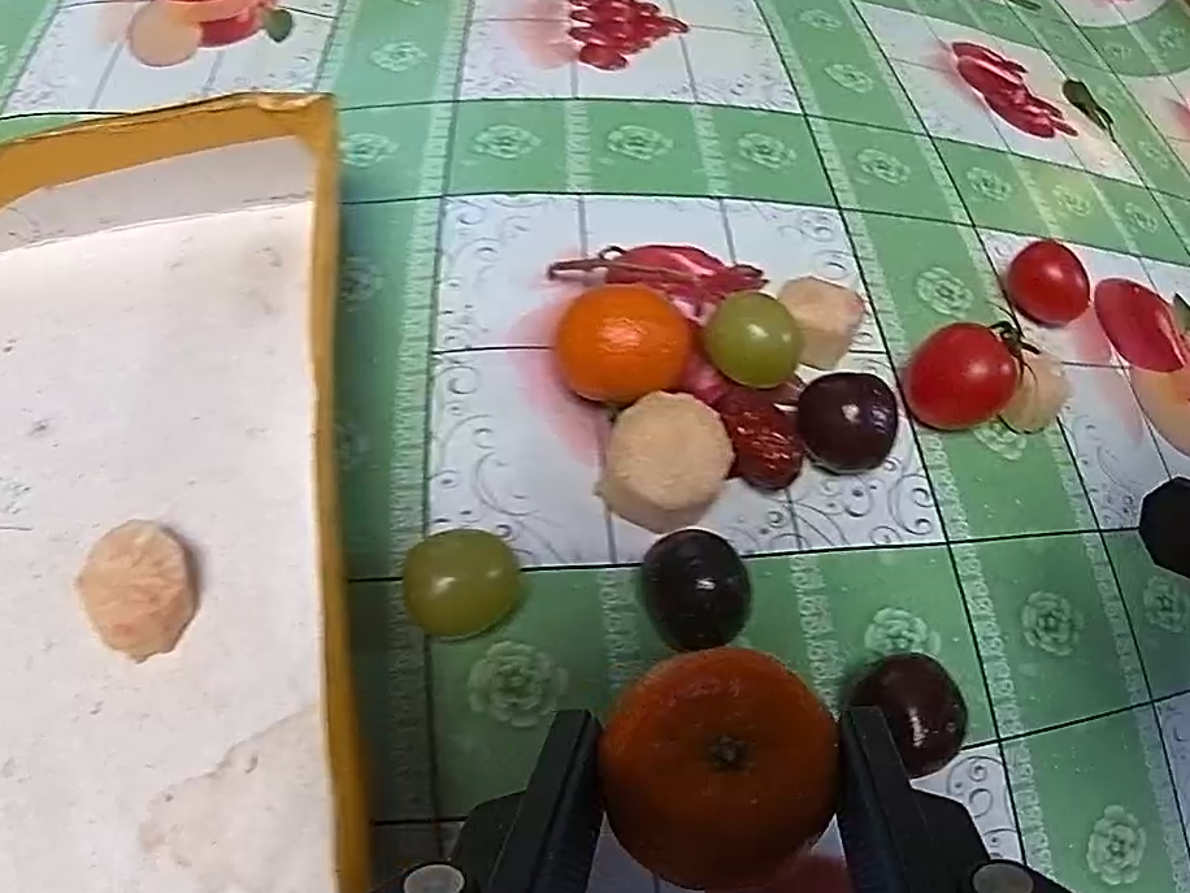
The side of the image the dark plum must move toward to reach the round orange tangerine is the left.
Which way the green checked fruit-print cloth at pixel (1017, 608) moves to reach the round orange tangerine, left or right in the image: left.
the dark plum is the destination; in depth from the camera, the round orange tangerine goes farther
